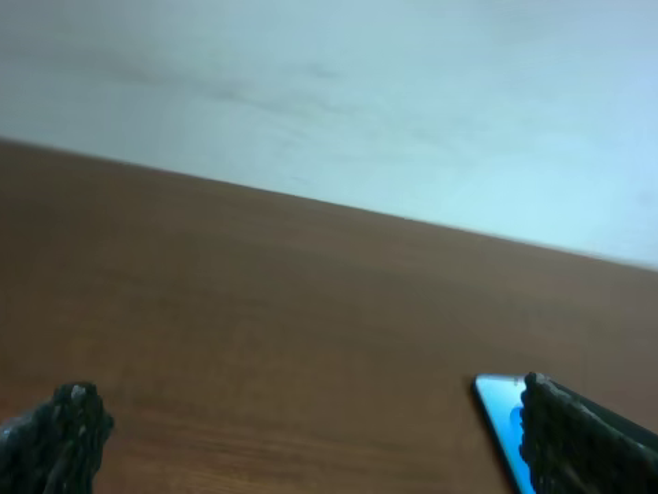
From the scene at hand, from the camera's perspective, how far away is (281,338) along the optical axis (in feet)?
1.21

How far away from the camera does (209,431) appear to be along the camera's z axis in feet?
0.92

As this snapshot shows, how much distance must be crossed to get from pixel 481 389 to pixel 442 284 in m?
0.16

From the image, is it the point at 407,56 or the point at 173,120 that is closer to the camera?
the point at 407,56

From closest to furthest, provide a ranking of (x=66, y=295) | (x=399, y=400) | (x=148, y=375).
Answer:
(x=148, y=375), (x=399, y=400), (x=66, y=295)

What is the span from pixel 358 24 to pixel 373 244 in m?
0.26

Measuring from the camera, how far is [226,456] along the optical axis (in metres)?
0.27

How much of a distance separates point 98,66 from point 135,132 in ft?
0.29

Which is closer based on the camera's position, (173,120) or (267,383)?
(267,383)

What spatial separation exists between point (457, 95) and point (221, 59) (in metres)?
0.29

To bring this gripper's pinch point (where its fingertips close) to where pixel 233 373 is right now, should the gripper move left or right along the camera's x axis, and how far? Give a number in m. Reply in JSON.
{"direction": "left", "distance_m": 0.067}

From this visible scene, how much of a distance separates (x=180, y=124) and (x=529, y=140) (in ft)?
1.49

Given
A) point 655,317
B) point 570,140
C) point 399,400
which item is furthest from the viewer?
point 570,140

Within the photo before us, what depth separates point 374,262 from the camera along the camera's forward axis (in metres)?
0.51

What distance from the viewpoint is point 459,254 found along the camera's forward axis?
56.4cm

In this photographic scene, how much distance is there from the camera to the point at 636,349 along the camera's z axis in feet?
1.50

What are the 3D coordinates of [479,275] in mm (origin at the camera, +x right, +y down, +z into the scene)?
(176, 33, 527)

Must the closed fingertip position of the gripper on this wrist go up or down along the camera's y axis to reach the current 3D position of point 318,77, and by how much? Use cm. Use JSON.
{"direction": "up", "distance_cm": 24.3}

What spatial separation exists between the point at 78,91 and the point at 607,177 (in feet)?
2.30

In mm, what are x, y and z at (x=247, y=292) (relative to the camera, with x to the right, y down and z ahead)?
(-76, 43, 412)

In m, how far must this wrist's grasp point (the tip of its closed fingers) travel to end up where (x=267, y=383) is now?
0.24

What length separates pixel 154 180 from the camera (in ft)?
1.91

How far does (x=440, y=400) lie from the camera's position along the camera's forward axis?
34.4cm

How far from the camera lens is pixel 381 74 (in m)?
0.54

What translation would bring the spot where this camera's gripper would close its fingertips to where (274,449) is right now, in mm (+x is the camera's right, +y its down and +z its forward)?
(-31, 94, 183)

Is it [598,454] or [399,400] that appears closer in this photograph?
[598,454]

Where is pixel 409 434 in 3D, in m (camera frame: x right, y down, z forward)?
(0.056, 0.130, 0.310)
